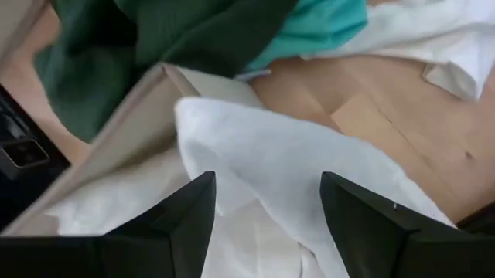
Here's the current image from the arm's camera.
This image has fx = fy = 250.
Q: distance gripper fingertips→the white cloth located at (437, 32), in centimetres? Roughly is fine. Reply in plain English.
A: The separation between the fingertips and the white cloth located at (437, 32) measures 28 centimetres.
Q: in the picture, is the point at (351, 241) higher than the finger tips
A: No.
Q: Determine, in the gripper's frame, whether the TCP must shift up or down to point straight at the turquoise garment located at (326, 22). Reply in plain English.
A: In the tool frame, the vertical direction toward the turquoise garment located at (326, 22) is up.
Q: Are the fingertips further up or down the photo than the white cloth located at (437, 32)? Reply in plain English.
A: In the photo, the fingertips appear further down.
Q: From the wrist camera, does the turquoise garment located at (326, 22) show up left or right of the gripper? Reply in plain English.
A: Horizontally, the turquoise garment located at (326, 22) is offset from the gripper to the right.
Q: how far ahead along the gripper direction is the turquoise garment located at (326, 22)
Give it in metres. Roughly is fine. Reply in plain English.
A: For the fingertips to be even with the turquoise garment located at (326, 22), the arm must advance 0.15 metres.
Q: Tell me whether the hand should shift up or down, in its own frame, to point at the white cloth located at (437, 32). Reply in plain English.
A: To aim directly at the white cloth located at (437, 32), the end effector must shift, in its own frame, up.
